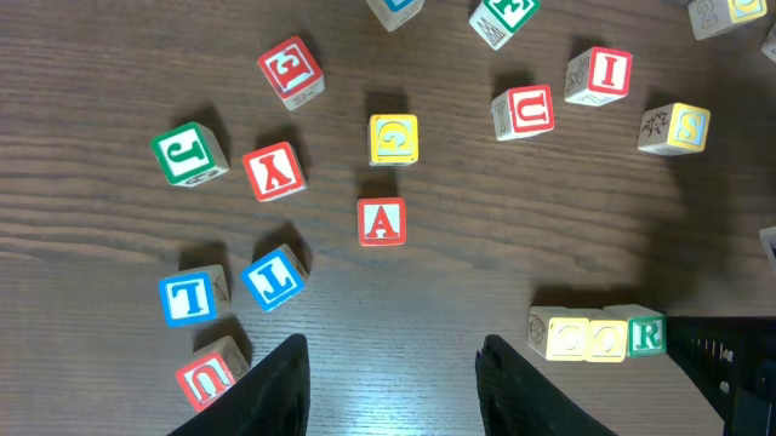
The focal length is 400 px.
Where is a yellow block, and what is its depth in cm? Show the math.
Location: (394, 147)
Edges: (394, 115), (394, 164)
Size in pixels = 164 − 115 = 49 px
Physical size ≈ 3.1 cm
Depth = focal length × physical size ÷ size in pixels = 400 × 3.1 ÷ 49 = 25.3 cm
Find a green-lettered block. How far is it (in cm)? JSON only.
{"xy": [645, 320], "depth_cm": 27.9}
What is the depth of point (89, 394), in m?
0.26
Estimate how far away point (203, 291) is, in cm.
24.1
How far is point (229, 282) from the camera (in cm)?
27.3
